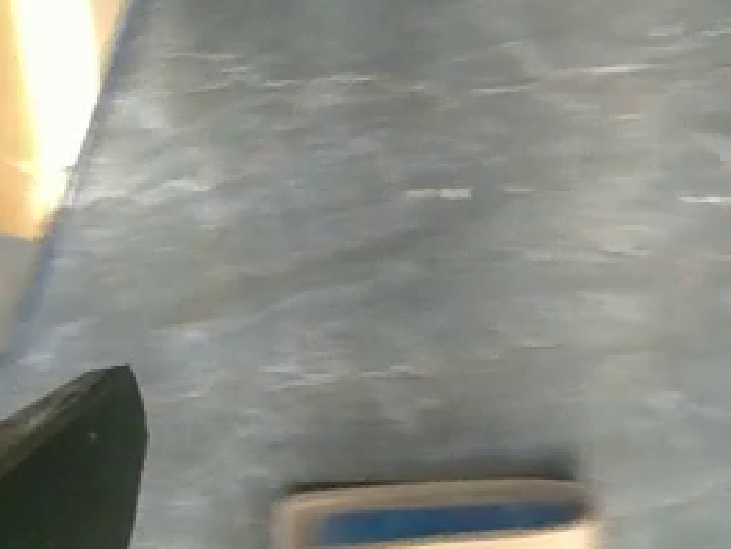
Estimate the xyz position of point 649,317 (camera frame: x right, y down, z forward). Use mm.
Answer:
(66, 10, 273)

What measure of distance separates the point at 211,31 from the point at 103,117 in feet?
0.092

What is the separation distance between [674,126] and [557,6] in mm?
38

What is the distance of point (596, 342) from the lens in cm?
27.6

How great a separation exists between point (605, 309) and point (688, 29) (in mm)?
67

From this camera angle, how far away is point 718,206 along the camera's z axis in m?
0.260

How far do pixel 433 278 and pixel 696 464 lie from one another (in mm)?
87

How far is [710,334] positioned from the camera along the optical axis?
0.276 m

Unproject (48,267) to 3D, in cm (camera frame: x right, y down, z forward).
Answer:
(-6.5, -0.2, 25.9)

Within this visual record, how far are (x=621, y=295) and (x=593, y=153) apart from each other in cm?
3.6

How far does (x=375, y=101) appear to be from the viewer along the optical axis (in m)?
0.245

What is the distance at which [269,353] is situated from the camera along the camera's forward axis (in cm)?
27.2

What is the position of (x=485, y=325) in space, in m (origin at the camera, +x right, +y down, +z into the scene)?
(0.028, 0.012, 0.272)

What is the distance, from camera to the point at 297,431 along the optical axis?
0.926ft

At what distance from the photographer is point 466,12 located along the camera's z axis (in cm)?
23.7

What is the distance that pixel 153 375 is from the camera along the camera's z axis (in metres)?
0.273

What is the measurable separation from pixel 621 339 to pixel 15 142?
5.43 inches

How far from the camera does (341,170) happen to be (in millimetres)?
252
